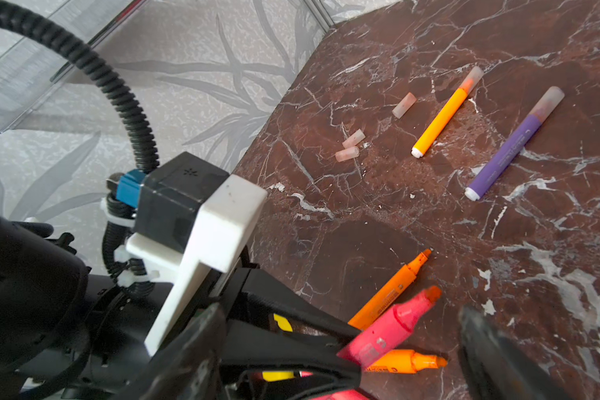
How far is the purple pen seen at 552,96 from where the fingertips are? ~0.296 m
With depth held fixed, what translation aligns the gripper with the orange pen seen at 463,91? right 0.162 m, up 0.012 m
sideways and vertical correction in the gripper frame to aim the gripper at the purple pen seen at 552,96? right 0.216 m, up 0.024 m
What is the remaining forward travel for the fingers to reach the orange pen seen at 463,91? ~0.277 m
